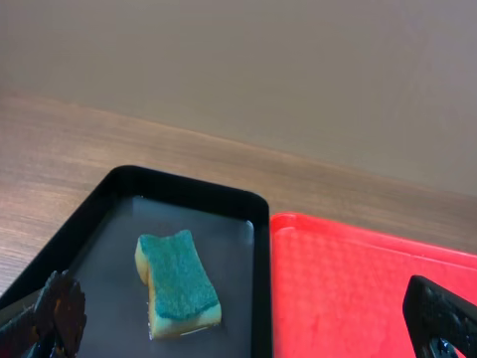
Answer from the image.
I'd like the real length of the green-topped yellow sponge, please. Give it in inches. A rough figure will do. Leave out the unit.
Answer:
4
